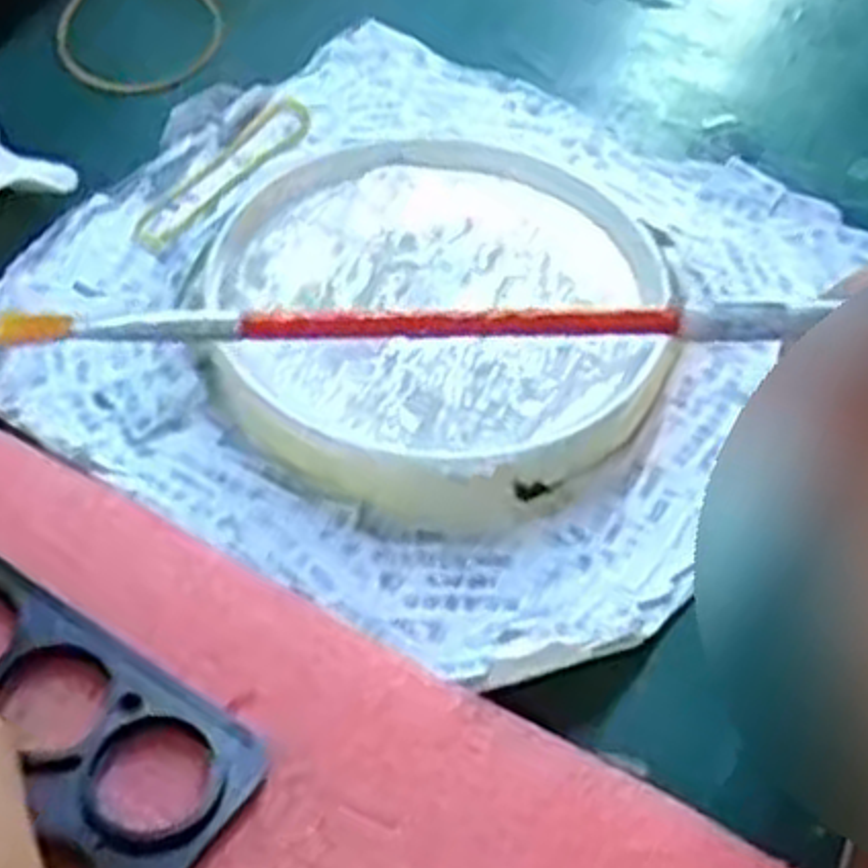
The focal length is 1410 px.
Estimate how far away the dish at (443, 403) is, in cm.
37.1
